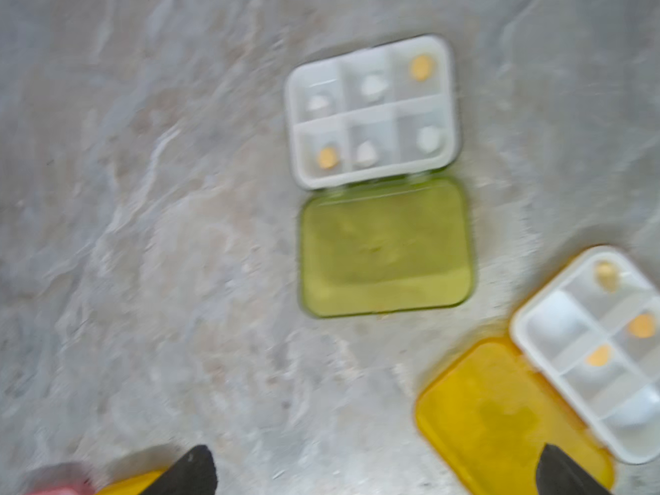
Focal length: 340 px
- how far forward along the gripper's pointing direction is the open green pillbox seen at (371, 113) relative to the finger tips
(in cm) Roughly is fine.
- 15cm
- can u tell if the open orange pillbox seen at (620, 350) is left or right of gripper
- right
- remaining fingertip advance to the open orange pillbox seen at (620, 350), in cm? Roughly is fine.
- 8cm
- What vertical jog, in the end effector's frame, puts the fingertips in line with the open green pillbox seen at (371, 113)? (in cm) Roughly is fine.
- 8cm up
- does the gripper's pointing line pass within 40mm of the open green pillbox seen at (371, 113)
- no
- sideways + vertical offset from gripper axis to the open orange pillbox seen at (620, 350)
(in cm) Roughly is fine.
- 14cm to the right, 3cm down
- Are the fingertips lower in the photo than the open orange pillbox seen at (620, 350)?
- yes
